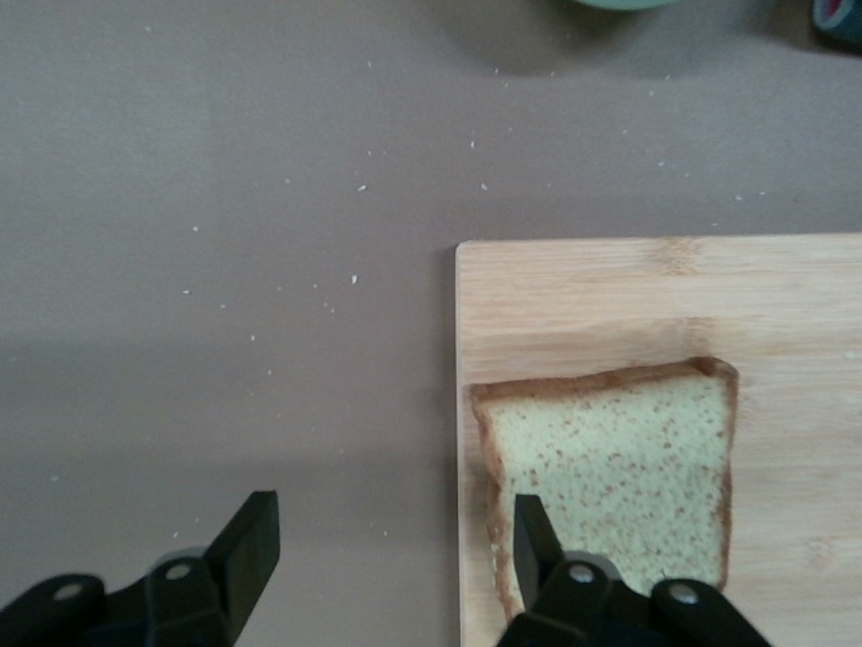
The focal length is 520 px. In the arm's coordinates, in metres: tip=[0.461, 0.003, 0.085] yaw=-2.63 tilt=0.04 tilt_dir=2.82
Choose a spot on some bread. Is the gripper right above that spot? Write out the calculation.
Bread: at (621, 450)
Going straight down, the gripper lands at: (405, 421)
Error right in the image ≈ 0.094 m
Error up in the image ≈ -0.005 m
Image right, in the arm's axes = (cos(yaw), sin(yaw)) = (cos(-2.63), sin(-2.63)) = (-0.872, -0.490)
Image up, in the arm's axes = (-sin(yaw), cos(yaw)) = (0.490, -0.872)
Move = error right × image right + error up × image up = 0.094 × (-0.872, -0.490) + (-0.005) × (0.490, -0.872) = (-0.084, -0.042) m
New position = tip + move = (0.461, 0.003) + (-0.084, -0.042) = (0.377, -0.039) m
Length of the move = √((-0.084)² + (-0.042)²) = 0.094 m
Lined up (within 0.02 m)? 0.094 ≥ 0.02, so no
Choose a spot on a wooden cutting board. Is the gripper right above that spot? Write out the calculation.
Wooden cutting board: at (771, 303)
Going straight down, the gripper lands at: (405, 421)
Error right in the image ≈ 0.166 m
Error up in the image ≈ 0.057 m
Image right, in the arm's axes = (cos(yaw), sin(yaw)) = (cos(-2.63), sin(-2.63)) = (-0.872, -0.490)
Image up, in the arm's axes = (-sin(yaw), cos(yaw)) = (0.490, -0.872)
Move = error right × image right + error up × image up = 0.166 × (-0.872, -0.490) + 0.057 × (0.490, -0.872) = (-0.117, -0.131) m
New position = tip + move = (0.461, 0.003) + (-0.117, -0.131) = (0.344, -0.128) m
Length of the move = √((-0.117)² + (-0.131)²) = 0.176 m
Lined up (within 0.02 m)? 0.176 ≥ 0.02, so no
